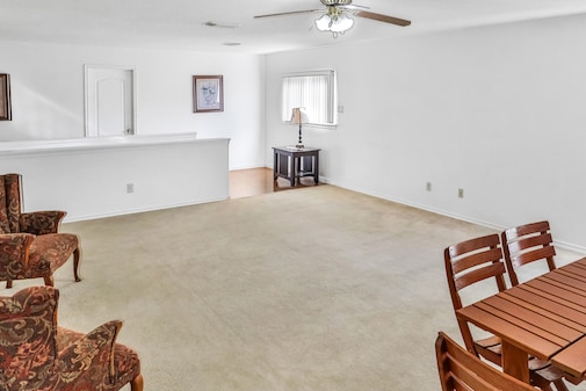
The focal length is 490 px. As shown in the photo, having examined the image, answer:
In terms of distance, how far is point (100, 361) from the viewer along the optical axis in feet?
6.15

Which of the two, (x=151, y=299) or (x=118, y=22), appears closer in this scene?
(x=151, y=299)

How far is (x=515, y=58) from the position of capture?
5064mm

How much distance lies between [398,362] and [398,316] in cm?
60

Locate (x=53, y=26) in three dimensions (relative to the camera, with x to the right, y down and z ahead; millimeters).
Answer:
(-2648, -1878, 5401)

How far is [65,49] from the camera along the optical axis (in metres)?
7.26

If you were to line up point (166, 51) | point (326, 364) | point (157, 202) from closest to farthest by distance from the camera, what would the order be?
1. point (326, 364)
2. point (157, 202)
3. point (166, 51)

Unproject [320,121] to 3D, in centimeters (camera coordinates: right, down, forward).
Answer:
(46, -123, 803)

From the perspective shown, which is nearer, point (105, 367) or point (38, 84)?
point (105, 367)

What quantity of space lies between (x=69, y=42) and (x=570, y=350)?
7.32 m

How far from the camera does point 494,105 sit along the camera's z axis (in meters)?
5.33

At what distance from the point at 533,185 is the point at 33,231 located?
4.72 m

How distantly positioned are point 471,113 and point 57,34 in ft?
16.8

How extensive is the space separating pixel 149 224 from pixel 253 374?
3.34 metres

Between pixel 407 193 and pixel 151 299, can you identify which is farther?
pixel 407 193

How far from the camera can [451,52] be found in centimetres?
573

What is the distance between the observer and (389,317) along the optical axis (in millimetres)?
3306

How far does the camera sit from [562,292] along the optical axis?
1934mm

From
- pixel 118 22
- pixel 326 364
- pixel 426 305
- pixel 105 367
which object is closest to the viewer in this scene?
pixel 105 367

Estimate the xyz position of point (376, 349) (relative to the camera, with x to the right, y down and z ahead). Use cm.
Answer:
(50, 92, 289)

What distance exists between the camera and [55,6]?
4.23 metres

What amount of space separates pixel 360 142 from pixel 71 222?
405cm

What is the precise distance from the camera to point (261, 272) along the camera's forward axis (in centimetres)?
413
